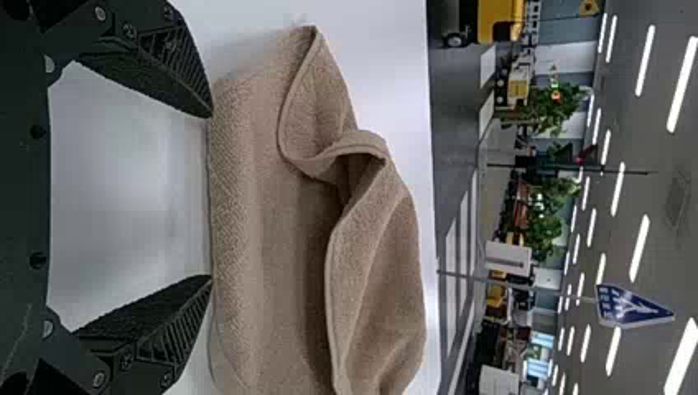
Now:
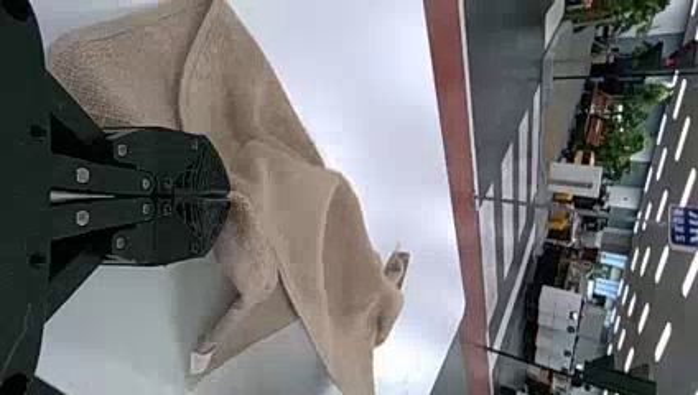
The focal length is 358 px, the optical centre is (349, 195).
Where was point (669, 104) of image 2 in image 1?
[578, 196]
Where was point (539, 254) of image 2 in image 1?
[478, 331]
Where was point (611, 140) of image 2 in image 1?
[535, 224]
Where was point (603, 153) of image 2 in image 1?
[529, 236]
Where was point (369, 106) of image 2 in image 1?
[387, 136]
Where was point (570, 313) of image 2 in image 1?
[509, 394]
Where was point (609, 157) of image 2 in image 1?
[535, 239]
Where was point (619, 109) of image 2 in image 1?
[540, 198]
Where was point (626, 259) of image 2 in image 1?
[553, 339]
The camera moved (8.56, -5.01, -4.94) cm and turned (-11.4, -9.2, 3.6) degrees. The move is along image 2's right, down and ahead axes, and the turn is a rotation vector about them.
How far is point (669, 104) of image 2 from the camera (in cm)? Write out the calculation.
Match in image 1: (578, 196)
Lens distortion: small
With the camera's turn undone = (578, 196) rotated by (11.4, 9.2, -3.6) degrees = (674, 100)
Parallax in x = 674 - 669 = 5 px, too small to triangulate
Depth ≈ 1046.4 cm
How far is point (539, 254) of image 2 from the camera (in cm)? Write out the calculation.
Match in image 1: (478, 331)
Lens distortion: small
With the camera's turn undone = (478, 331) rotated by (11.4, 9.2, -3.6) degrees = (545, 251)
Parallax in x = 545 - 539 = 6 px, too small to triangulate
Depth ≈ 836.9 cm
